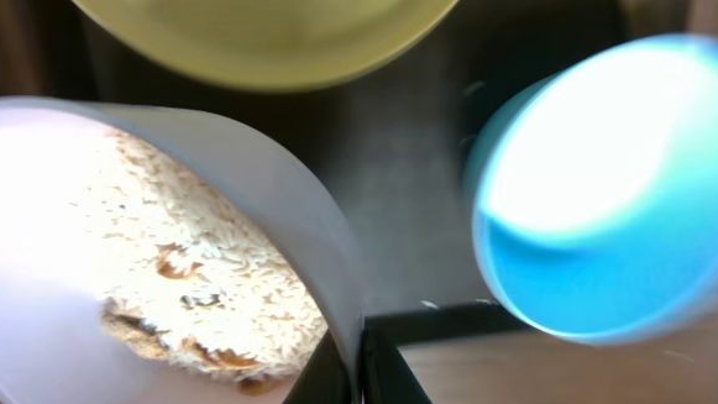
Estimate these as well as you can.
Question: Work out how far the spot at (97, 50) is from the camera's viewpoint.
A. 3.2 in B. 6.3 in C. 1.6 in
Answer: B

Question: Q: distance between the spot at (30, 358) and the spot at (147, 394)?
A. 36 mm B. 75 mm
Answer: A

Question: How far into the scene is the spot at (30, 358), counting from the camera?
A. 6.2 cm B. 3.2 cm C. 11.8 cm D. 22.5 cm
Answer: C

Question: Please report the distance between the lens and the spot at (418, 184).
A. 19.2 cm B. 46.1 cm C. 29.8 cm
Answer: A

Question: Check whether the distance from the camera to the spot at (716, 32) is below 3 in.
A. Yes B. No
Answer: B

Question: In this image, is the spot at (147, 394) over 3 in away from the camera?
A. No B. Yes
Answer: B

